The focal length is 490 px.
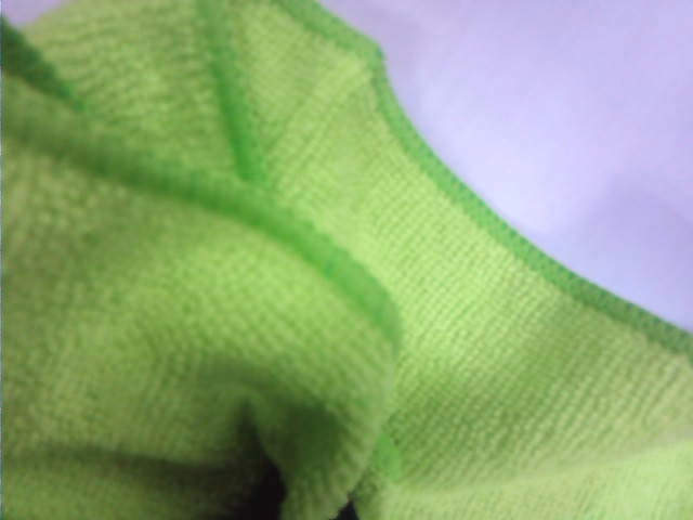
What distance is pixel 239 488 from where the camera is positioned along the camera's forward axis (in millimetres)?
98

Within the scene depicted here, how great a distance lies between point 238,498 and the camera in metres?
0.098

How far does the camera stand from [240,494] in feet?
0.322

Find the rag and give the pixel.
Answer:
(217, 303)
